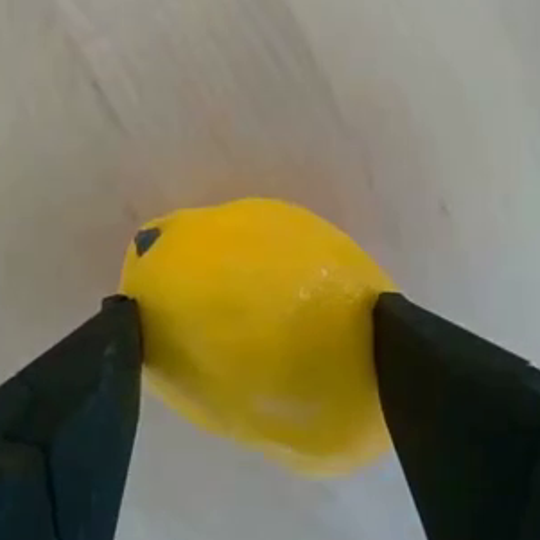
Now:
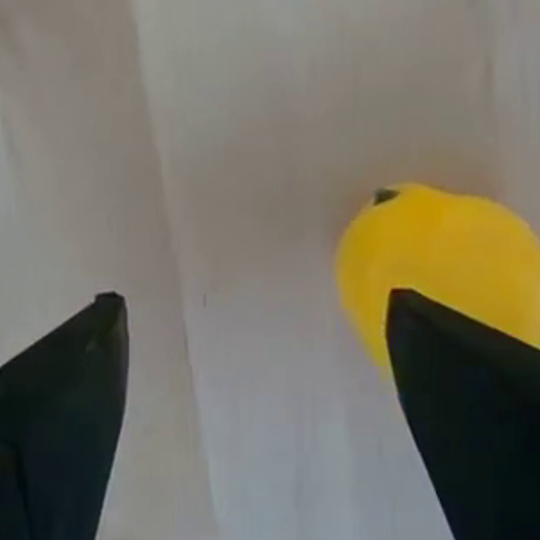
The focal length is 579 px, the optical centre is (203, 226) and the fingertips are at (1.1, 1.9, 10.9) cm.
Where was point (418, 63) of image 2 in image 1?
[29, 109]
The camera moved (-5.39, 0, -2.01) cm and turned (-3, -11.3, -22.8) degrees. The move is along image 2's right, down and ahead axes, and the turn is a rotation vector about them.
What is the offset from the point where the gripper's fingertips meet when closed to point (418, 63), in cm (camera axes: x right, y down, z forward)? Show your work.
Same point in image 1: (29, 109)
Lens distortion: small
With the camera's turn undone = (29, 109) rotated by (3, 11.3, 22.8) degrees = (207, 46)
Parallax in x = 207 - 418 = -211 px
Pixels from centre = 207 - 203 = 4 px
Depth = (focal length * move right - pixels from centre * move ahead) / parallax = (579 * (-5.39) - 4 * (-2.01)) / (-211) = (-3120.81 - (-8.04)) / (-211) = -3112.77 / (-211) = 14.8 cm
Right of the camera = (x - centre x) * depth / focal length = (418 - 203) * 14.8 / 579 = 5.5 cm
Down from the camera = (y - centre y) * depth / focal length = (63 - 226) * 14.8 / 579 = -4.2 cm
Offset = (right, down, depth) - fingertips = (5.5, -4.2, 14.8) - (1.1, 1.9, 10.9) = (4.4, -6.1, 3.9) cm
If I closed now, would that point be between the fingertips? no
